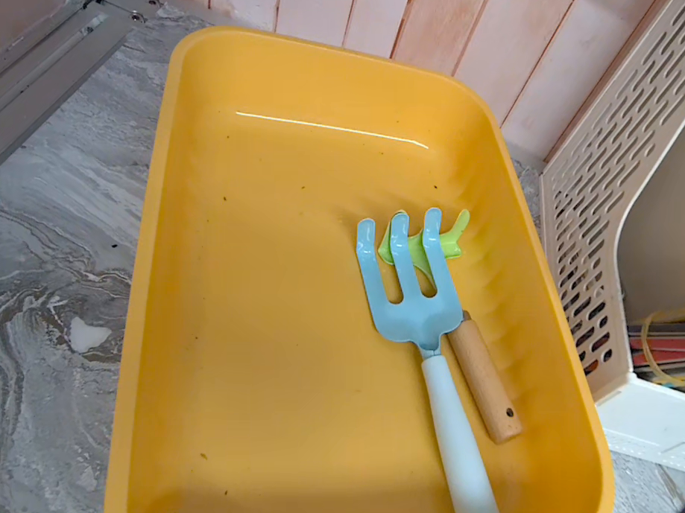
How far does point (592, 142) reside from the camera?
1.318 feet

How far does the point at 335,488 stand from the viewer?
28.9cm

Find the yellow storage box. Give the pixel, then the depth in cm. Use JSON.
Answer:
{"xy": [267, 335], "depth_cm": 33.3}

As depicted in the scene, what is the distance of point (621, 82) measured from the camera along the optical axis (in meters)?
0.38

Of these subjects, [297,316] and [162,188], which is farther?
[297,316]

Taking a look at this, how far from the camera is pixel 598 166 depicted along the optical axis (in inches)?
14.97

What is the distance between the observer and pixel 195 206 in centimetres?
37.0

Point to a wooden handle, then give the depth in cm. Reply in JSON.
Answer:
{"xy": [487, 383], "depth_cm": 32.3}

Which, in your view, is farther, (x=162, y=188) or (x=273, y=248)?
(x=273, y=248)

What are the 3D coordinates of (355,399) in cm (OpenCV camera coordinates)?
(1.0, 8.4, 32.0)

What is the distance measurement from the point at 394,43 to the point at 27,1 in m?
0.31

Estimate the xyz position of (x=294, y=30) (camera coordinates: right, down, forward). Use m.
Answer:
(-0.044, -0.215, 0.525)

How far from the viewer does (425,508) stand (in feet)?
0.95

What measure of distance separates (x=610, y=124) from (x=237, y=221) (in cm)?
30.2

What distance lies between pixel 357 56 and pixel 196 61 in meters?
0.12

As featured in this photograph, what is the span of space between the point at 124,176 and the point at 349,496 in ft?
0.83

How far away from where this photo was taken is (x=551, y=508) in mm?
277

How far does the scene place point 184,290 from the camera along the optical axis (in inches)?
13.09

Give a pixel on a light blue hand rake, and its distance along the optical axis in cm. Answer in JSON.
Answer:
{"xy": [428, 305], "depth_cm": 35.1}

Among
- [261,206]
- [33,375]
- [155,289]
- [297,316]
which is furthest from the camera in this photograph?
[261,206]
